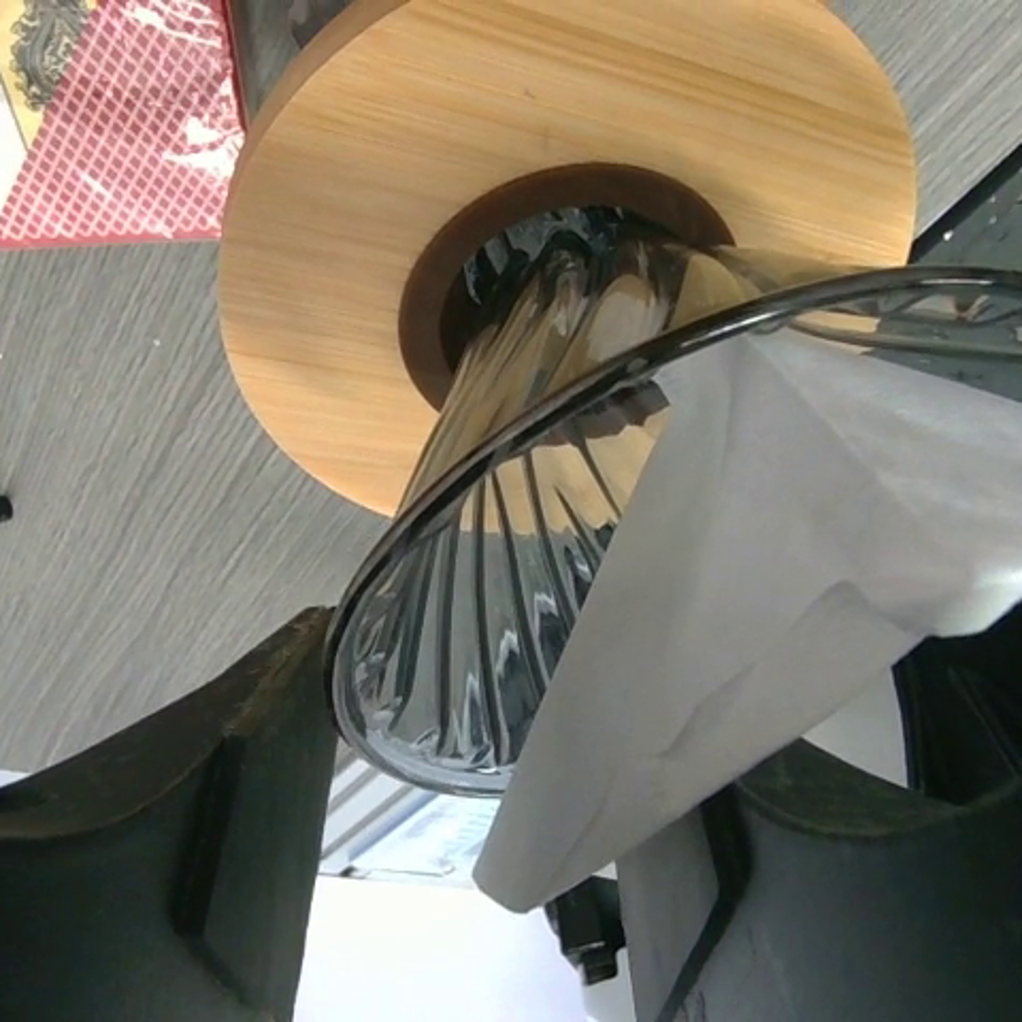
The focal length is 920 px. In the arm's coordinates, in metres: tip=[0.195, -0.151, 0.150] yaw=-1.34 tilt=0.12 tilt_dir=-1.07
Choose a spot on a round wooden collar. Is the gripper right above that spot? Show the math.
Round wooden collar: at (446, 96)
Where the gripper would land: (441, 439)
Gap right in the image ~ 0.002 m
Gap up in the image ~ 0.067 m
Image right, in the arm's axes = (cos(yaw), sin(yaw)) = (cos(-1.34), sin(-1.34)) = (0.229, -0.973)
Image up, in the arm's axes = (-sin(yaw), cos(yaw)) = (0.973, 0.229)
Move = gap right * image right + gap up * image up = 0.002 * (0.229, -0.973) + 0.067 * (0.973, 0.229) = (0.066, 0.013) m
Target = tip + move = (0.195, -0.151) + (0.066, 0.013) = (0.261, -0.138) m
Distance to move = sqrt(0.066**2 + 0.013**2) = 0.067 m
Lined up (within 0.02 m)? 0.067 >= 0.02, so no
